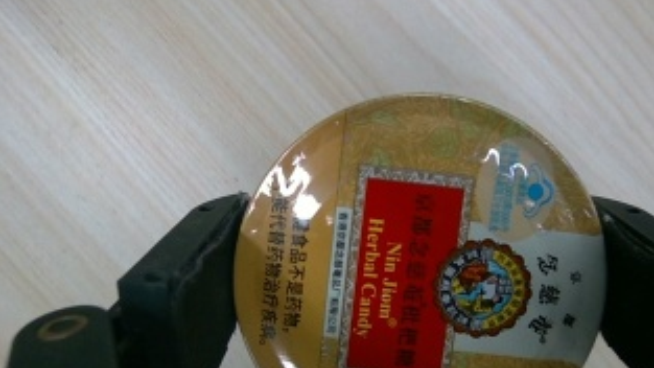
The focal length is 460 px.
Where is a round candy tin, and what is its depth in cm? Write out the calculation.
Position in the image: (421, 254)
Edges: (237, 268), (602, 268)
Span in the image = 602 - 237 = 365 px
Actual span ≈ 5.7 cm
Depth = focal length × actual span / span in the image = 460 × 5.7 / 365 = 7.2 cm
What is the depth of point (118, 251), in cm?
17.3
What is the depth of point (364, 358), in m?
0.071
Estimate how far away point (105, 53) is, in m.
0.174
